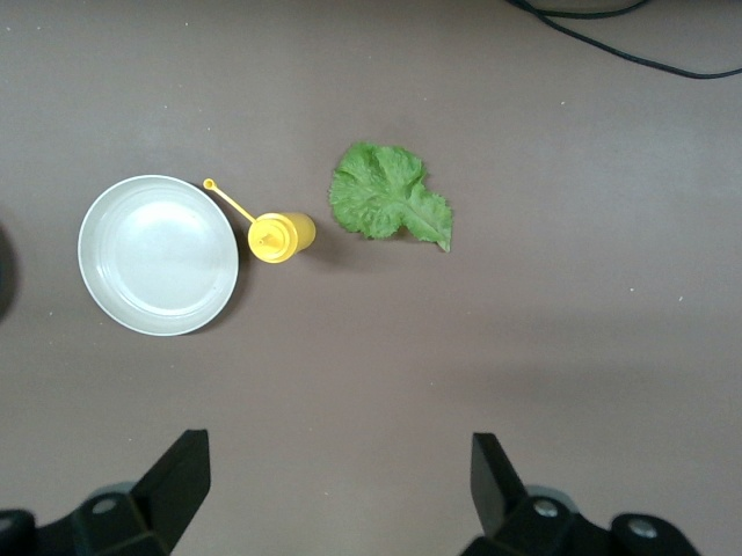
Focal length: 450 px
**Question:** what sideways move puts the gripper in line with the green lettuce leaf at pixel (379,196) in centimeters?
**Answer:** Right by 2.2 cm.

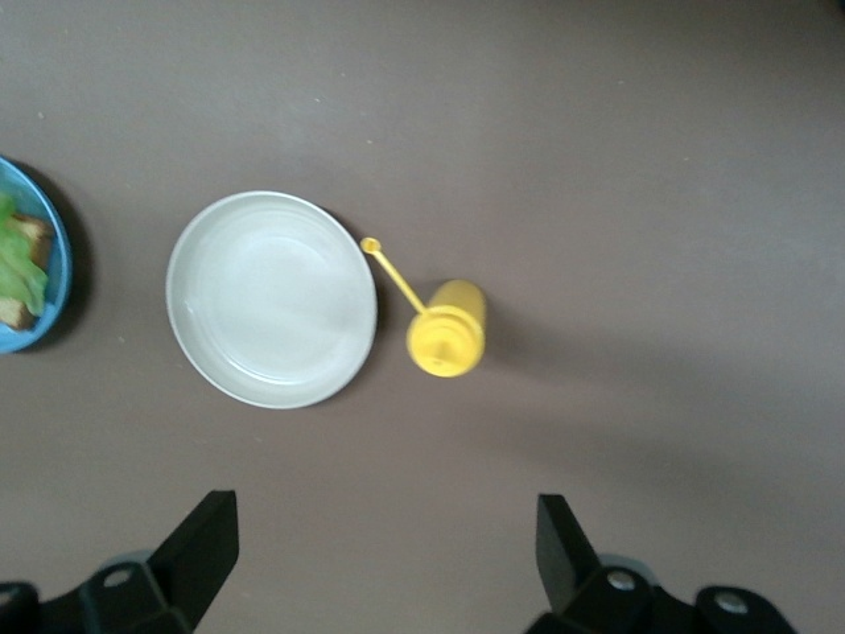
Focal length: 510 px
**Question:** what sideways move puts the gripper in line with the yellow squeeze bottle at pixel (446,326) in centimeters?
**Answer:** Right by 2.5 cm.

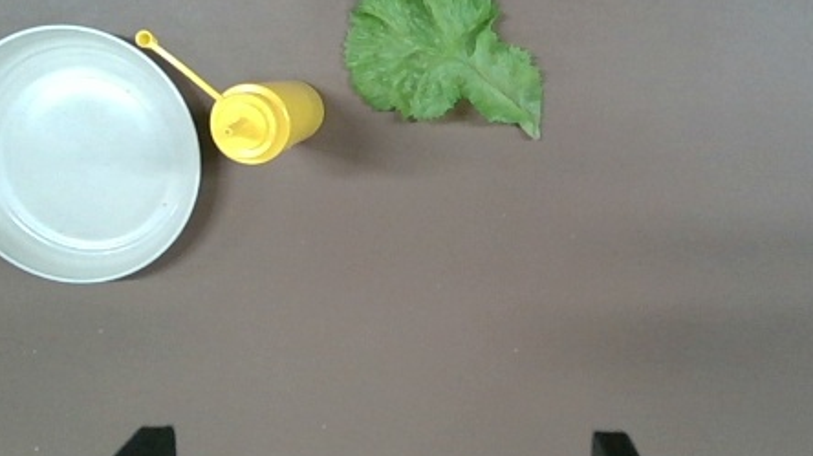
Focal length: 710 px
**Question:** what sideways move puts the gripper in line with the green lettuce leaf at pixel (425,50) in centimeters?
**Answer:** Right by 0.6 cm.

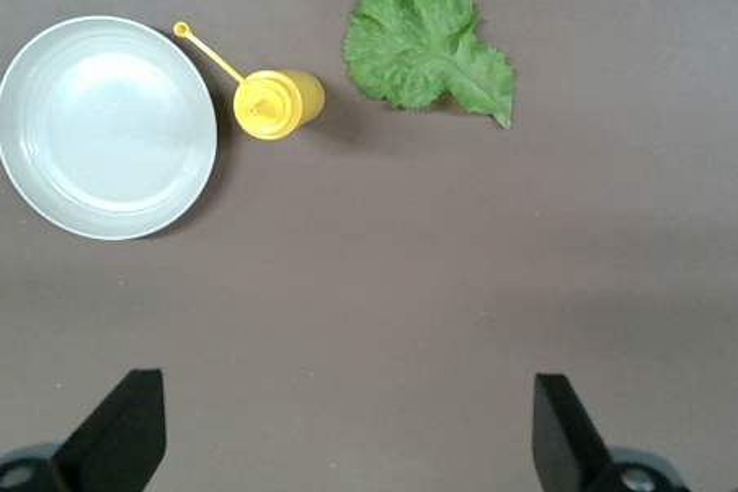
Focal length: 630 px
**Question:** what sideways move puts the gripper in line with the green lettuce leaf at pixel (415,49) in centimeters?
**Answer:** Right by 3.2 cm.

